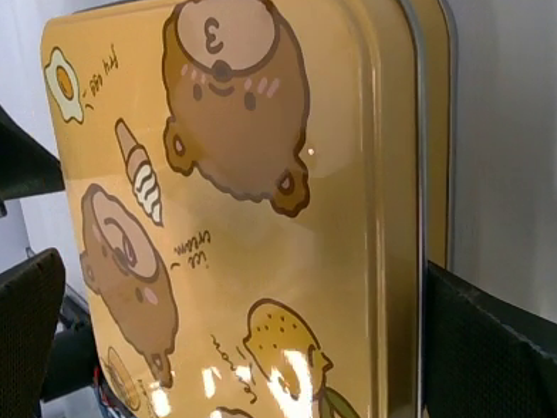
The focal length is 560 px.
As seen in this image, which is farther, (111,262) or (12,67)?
(12,67)

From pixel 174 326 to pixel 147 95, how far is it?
0.250 feet

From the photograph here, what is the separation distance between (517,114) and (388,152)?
0.163ft

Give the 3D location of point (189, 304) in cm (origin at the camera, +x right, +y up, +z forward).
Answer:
(-2.8, -3.0, 17.2)

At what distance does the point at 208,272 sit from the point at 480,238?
0.076 m

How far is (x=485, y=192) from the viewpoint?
0.152m

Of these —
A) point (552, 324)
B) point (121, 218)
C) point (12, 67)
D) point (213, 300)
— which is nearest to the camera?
point (552, 324)

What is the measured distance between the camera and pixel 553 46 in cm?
12.8

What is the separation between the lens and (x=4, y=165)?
263 millimetres

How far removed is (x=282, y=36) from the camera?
112 millimetres

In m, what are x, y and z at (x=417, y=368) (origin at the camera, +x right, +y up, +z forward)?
(0.031, -0.036, 0.127)

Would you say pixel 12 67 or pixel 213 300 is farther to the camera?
pixel 12 67

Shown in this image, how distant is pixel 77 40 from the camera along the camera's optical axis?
0.189 meters

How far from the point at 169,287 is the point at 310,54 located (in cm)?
10.0

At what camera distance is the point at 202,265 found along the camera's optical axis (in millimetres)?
159

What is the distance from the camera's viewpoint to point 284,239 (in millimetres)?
128

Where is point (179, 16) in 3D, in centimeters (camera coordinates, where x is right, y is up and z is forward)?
(-2.5, 4.8, 13.7)

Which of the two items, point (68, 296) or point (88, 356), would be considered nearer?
point (88, 356)

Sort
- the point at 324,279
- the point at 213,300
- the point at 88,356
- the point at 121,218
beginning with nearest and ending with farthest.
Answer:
1. the point at 324,279
2. the point at 213,300
3. the point at 121,218
4. the point at 88,356

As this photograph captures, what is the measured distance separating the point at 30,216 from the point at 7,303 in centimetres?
66.1

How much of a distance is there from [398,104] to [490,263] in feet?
0.225

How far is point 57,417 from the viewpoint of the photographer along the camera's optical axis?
0.786 m

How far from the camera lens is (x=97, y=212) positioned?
21.4cm
